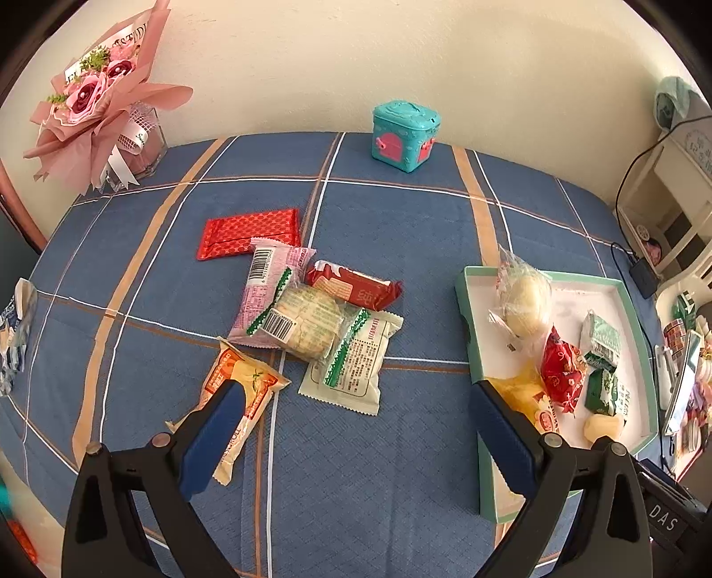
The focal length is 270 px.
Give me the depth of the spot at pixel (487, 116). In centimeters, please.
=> 36.5 cm
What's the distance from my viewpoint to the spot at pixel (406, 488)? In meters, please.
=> 0.176 m
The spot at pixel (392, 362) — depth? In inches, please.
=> 8.9 in
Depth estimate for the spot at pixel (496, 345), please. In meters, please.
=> 0.232 m
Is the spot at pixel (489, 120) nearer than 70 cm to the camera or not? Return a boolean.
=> true
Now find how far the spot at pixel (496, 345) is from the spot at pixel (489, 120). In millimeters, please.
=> 418 mm
